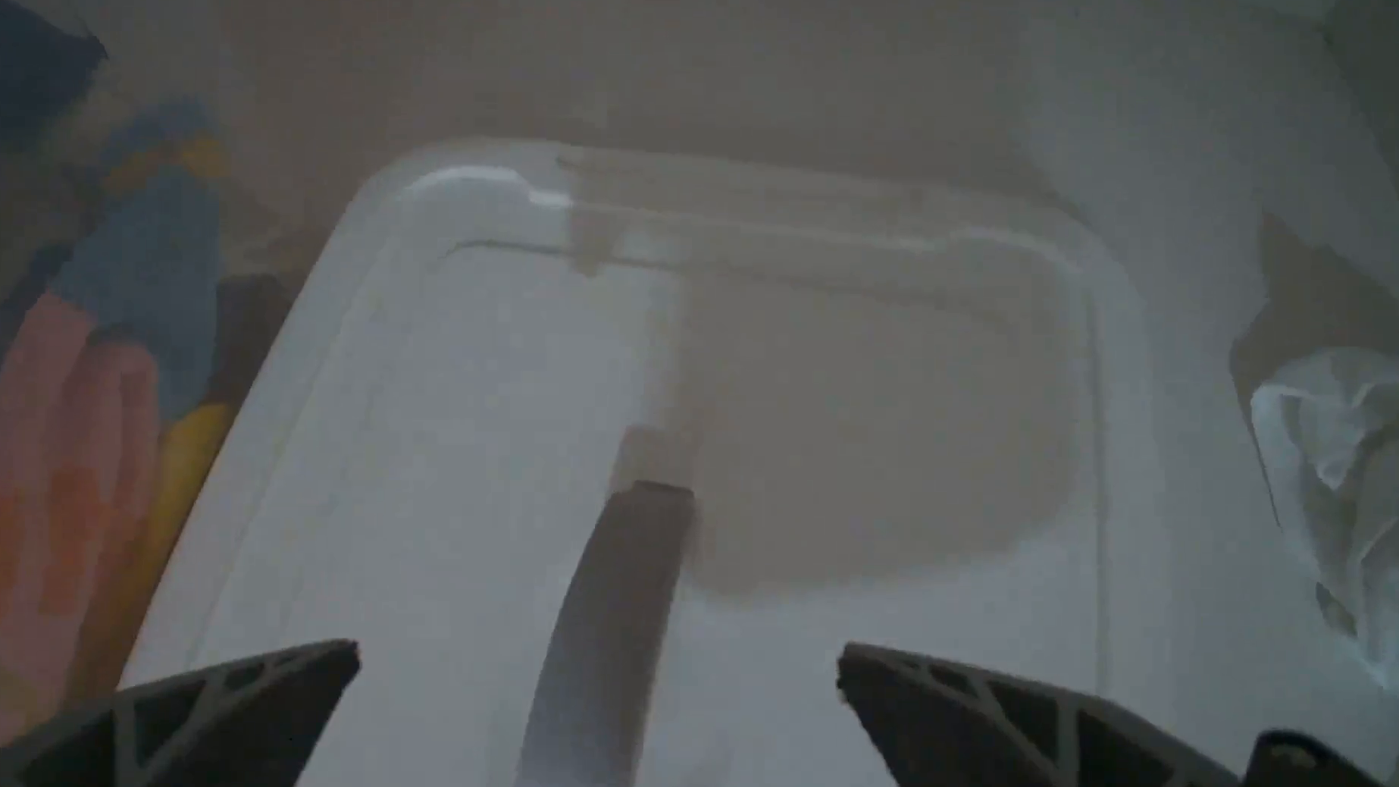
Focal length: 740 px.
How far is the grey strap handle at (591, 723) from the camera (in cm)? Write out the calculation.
Real span ≈ 2.6 cm
Opposite edges: (530, 711), (645, 734)
Span in the image = √((645 - 530)² + (734 - 711)²) = 117 px
Depth = focal length · real span / span in the image = 740 · 2.6 / 117 = 16.4 cm
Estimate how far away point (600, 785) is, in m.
0.155
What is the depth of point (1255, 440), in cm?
21.8
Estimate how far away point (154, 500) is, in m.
0.226
